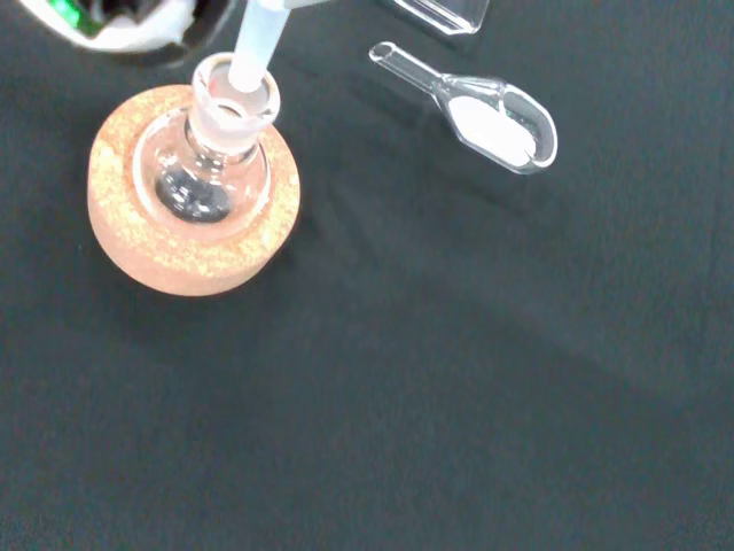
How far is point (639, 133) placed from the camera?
40.8 cm

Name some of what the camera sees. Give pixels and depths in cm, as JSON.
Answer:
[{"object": "round-bottom flask", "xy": [208, 172], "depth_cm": 24.7}]

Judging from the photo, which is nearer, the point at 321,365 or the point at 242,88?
the point at 242,88

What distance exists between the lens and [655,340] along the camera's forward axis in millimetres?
371

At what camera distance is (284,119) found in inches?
12.57

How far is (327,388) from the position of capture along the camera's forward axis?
0.962 ft

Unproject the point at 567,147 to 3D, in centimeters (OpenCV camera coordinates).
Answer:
(10.7, -7.0, 38.3)

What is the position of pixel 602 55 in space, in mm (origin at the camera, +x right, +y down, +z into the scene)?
(136, -129, 413)

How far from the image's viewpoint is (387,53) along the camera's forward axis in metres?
0.343

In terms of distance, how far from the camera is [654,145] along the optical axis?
0.410 meters

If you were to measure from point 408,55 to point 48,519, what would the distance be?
0.831 feet

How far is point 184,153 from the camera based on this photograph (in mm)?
243

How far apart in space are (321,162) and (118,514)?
168 mm

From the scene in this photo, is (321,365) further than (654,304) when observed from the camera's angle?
No

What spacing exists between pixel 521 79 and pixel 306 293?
178 millimetres

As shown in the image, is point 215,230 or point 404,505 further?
point 404,505

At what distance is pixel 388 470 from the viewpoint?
29.4 centimetres

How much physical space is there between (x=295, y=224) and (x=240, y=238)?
0.045m
